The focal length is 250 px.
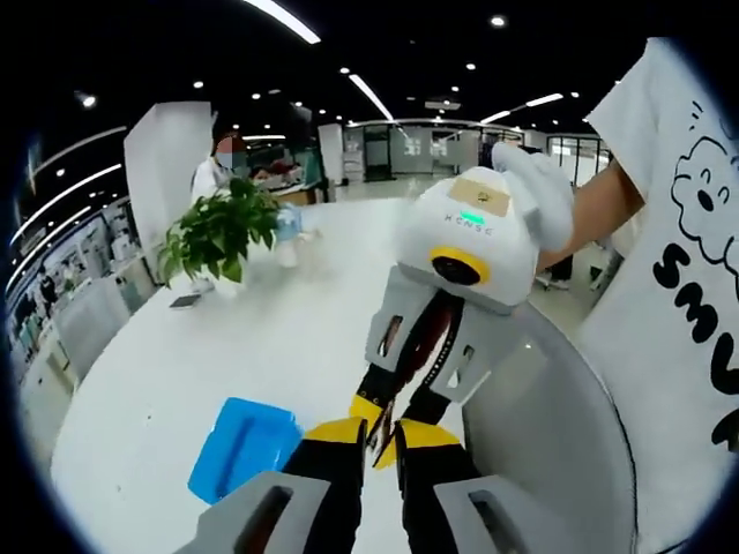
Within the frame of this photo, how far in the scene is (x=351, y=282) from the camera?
2.128ft

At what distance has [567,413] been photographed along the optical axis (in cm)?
20.9

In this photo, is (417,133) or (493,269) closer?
(493,269)

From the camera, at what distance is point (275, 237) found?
0.69m

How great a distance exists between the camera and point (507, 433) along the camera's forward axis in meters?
0.27

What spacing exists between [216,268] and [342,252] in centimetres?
42.4

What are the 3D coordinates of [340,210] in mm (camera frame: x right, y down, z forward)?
(-241, -514, 1330)

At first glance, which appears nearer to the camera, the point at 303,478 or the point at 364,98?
the point at 303,478

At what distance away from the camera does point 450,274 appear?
100mm

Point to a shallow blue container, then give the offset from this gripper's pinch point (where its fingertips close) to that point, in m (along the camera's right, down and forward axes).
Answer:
[245, 443], offset (-0.210, 0.160, 0.164)

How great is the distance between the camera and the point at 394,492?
0.23 meters

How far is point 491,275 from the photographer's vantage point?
91 mm

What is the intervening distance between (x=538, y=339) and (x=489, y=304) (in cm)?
22.8

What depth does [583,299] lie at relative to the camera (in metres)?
1.69

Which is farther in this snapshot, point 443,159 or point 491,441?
point 443,159

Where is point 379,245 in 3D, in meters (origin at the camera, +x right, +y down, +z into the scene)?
(-0.009, -0.193, 0.852)

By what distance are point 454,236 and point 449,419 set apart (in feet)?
1.01

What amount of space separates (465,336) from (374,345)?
0.06 metres
